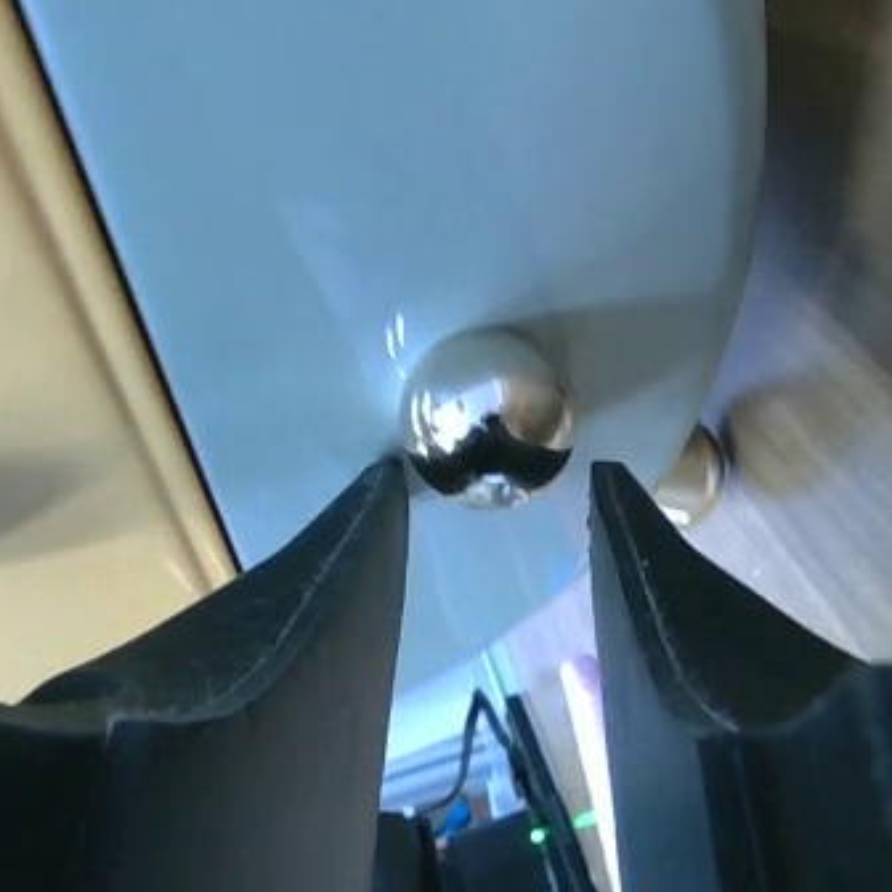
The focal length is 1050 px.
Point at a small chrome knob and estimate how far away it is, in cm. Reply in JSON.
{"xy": [487, 407], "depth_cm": 13.4}
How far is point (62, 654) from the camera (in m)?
0.167
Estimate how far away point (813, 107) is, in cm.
15.5
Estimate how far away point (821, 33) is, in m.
0.148
